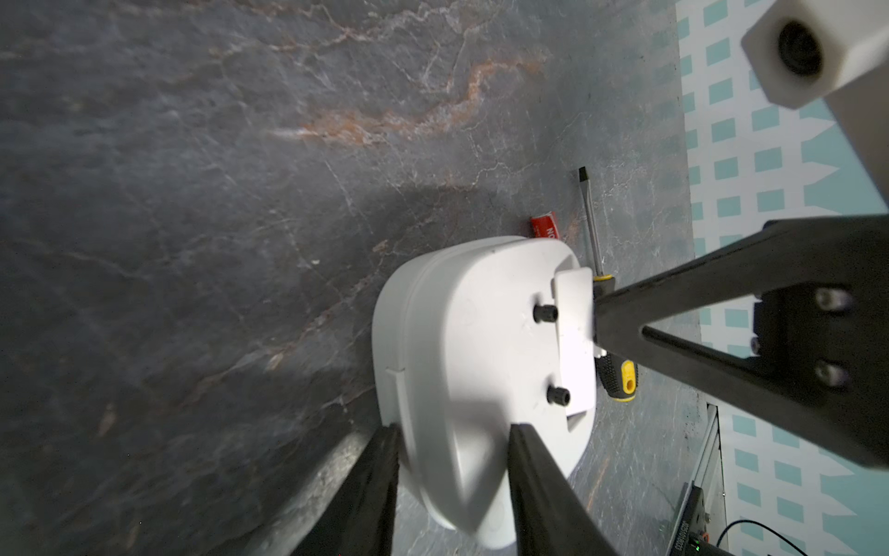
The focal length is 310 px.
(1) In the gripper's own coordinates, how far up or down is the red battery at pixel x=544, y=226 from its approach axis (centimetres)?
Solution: up by 2.9 cm
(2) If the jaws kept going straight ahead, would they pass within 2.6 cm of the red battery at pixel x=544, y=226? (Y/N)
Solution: N
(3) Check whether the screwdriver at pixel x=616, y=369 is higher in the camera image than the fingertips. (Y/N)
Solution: Y
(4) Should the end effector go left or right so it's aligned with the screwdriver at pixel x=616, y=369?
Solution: right
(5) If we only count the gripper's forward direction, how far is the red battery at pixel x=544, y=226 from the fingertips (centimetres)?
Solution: 10.5 cm
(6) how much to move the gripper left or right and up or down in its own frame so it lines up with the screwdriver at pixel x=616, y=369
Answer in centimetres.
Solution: right by 11.5 cm; down by 6.6 cm
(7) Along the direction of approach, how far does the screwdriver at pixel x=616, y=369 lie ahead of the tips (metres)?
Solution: 0.099 m
